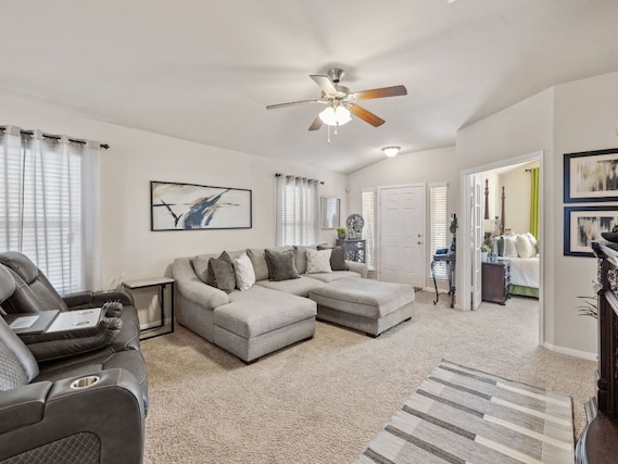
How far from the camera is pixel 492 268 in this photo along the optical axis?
467 centimetres

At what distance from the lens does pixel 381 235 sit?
6.19 m

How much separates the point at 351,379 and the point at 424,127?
3451mm

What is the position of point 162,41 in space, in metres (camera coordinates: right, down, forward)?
(-1.06, -1.37, 2.18)

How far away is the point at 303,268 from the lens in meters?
4.95

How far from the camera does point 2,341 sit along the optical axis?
58.2 inches

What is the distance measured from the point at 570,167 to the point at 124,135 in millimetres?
4689

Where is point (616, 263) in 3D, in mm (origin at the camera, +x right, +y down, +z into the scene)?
(1317, 135, 1265)

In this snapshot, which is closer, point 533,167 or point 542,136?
point 542,136

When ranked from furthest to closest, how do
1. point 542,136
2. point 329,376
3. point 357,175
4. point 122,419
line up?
point 357,175
point 542,136
point 329,376
point 122,419

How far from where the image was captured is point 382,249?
6.18 m

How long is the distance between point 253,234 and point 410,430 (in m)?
3.48

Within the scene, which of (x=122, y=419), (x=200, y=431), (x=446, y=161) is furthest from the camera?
(x=446, y=161)

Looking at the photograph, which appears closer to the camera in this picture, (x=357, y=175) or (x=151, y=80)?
(x=151, y=80)

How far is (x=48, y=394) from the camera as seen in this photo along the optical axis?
1060 mm

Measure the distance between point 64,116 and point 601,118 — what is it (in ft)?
16.8

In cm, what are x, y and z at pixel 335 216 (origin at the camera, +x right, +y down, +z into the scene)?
(55, -32, 627)

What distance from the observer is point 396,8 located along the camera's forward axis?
1920 mm

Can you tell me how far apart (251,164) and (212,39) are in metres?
2.55

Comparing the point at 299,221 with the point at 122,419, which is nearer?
the point at 122,419

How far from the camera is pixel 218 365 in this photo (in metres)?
2.76

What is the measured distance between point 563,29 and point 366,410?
3055 millimetres

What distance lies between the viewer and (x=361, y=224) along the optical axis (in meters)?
6.09
